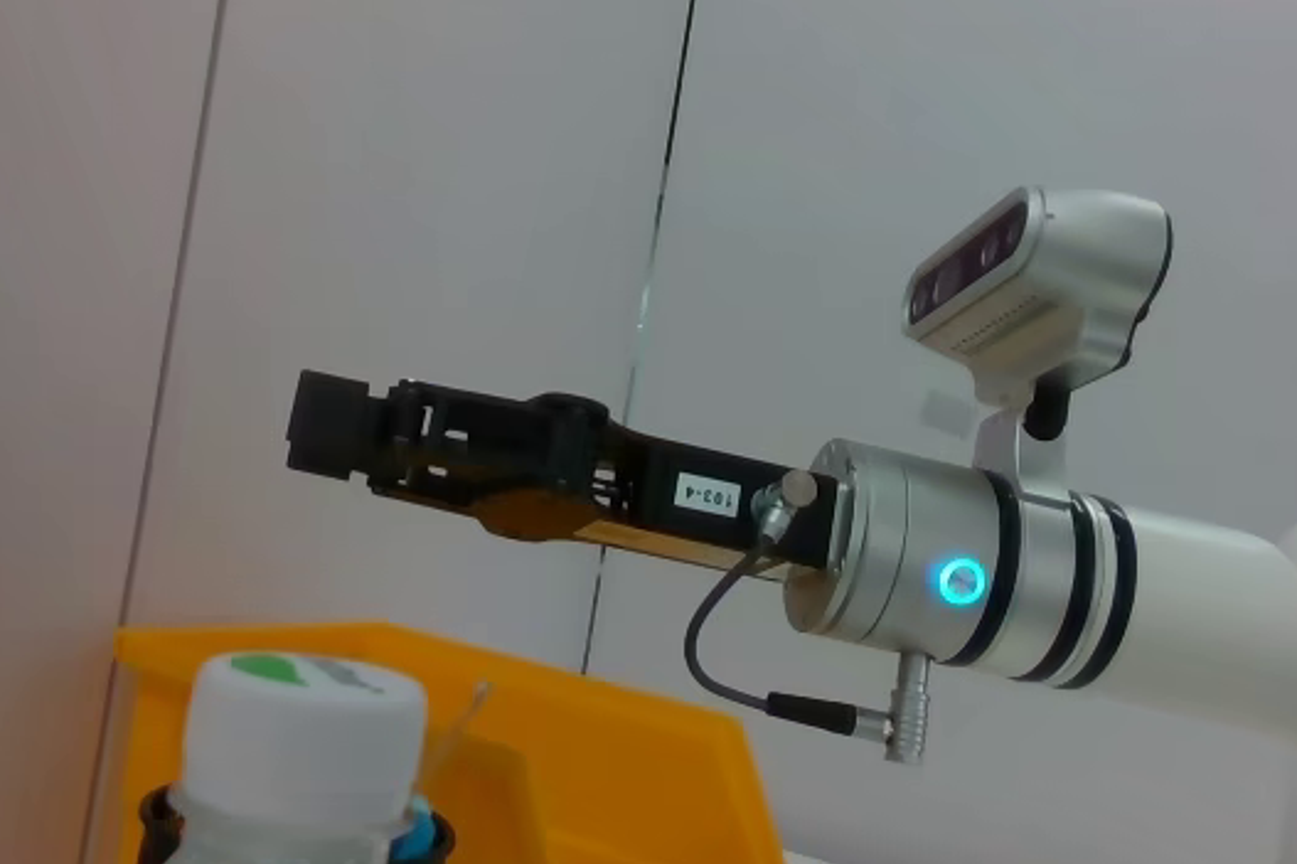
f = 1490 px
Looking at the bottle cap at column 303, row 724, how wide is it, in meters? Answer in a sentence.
A grasp on the bottle cap at column 303, row 724 requires a jaw opening of about 0.031 meters.
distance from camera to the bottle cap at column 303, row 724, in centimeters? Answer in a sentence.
The range from the camera to the bottle cap at column 303, row 724 is 19.6 centimeters.
